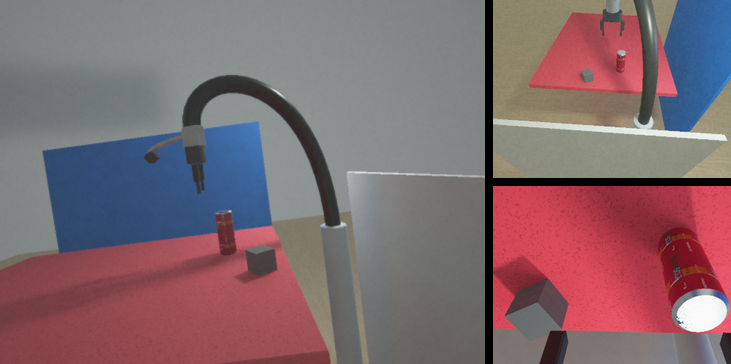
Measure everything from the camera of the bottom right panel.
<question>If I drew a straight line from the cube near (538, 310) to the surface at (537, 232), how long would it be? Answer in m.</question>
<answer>0.100m</answer>
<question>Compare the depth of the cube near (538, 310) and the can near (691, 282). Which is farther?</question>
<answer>the cube</answer>
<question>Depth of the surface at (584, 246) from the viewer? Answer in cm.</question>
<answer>35.5cm</answer>
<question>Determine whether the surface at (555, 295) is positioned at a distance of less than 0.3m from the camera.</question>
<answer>no</answer>
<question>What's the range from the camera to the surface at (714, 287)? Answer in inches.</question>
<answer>9.0in</answer>
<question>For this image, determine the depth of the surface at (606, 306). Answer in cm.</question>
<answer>41.4cm</answer>
